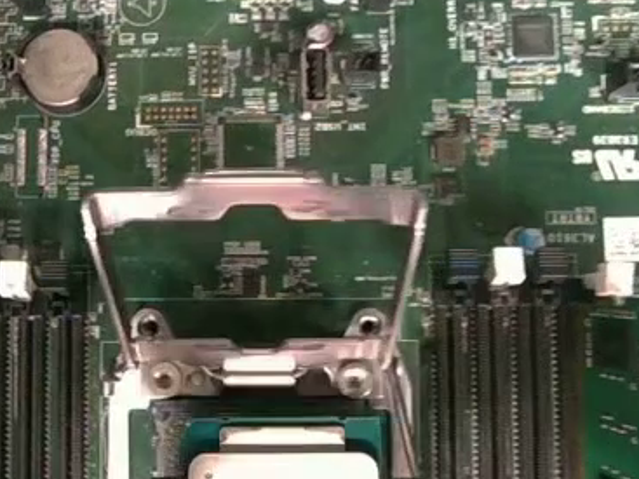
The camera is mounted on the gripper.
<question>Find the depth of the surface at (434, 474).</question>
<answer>17.5 cm.</answer>
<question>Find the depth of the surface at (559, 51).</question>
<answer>Roughly 18.6 cm.</answer>
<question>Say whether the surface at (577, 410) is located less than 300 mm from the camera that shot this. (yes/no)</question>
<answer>yes</answer>
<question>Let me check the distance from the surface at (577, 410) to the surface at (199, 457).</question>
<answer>Approximately 9.1 cm.</answer>
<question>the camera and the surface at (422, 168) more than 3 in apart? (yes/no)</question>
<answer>yes</answer>
